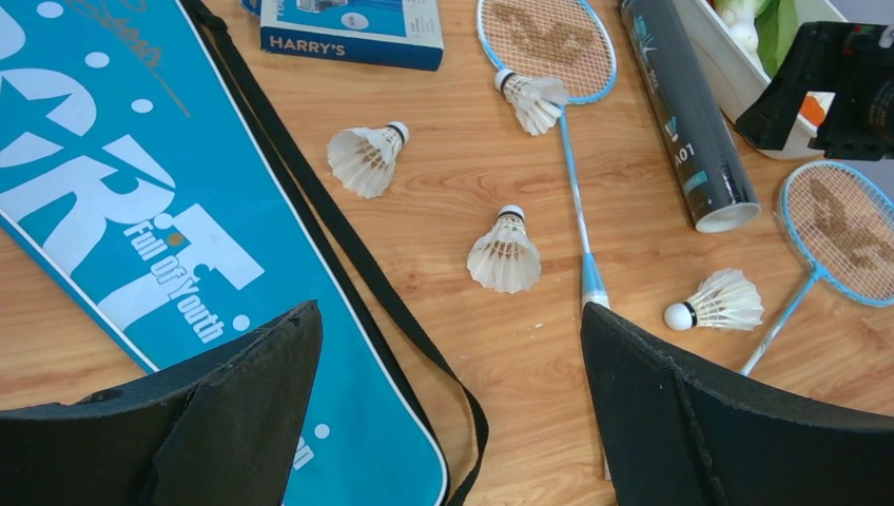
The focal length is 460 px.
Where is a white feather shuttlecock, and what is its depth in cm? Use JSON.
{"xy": [721, 306], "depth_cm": 43.8}
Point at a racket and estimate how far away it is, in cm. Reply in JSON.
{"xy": [836, 210], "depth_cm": 60.6}
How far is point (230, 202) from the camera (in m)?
0.376
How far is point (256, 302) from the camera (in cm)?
34.8
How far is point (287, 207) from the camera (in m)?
0.387
